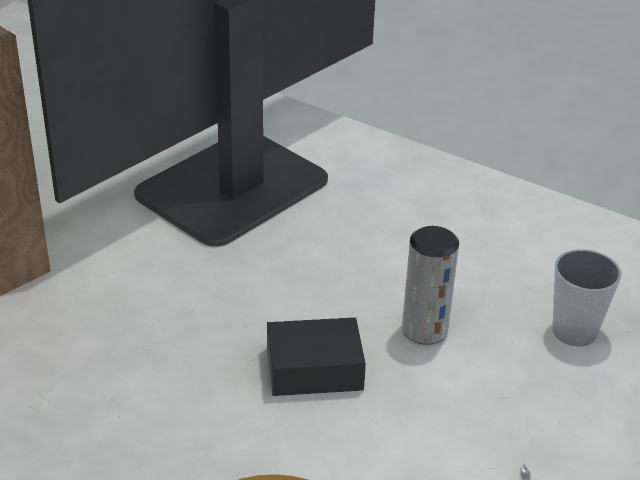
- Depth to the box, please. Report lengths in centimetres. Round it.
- The range from the camera to the box is 124 centimetres.
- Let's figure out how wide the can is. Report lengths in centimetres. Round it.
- Measured across, the can comes to 5 centimetres.
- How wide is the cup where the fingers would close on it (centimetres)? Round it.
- The cup is approximately 6 centimetres in width.
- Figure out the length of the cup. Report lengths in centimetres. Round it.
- The actual length of the cup is close to 11 centimetres.
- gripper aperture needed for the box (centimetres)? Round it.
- Width-wise, the box comes in at 10 centimetres.
